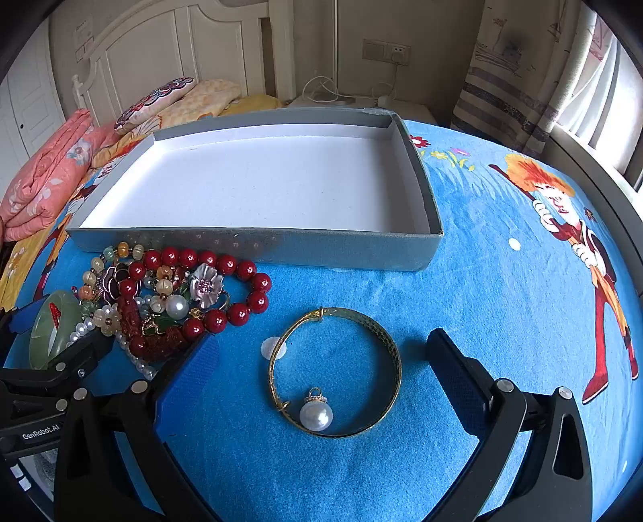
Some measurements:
How far does the red beads @ (225, 265) lie from the point of view of this shot? A rough figure will do.
Answer: ~13 cm.
Which lies at a shorter distance from the camera: the shallow grey box @ (257, 249) or the pearl pendant @ (316, 414)?
Answer: The pearl pendant.
How far is the pearl pendant @ (316, 414) located from the red beads @ (225, 265)? A rough figure will do.
Answer: ~9 cm.
Between the point at (326, 67) and the blue cartoon bedspread @ (482, 281), which is at greater depth?
Answer: The point at (326, 67).
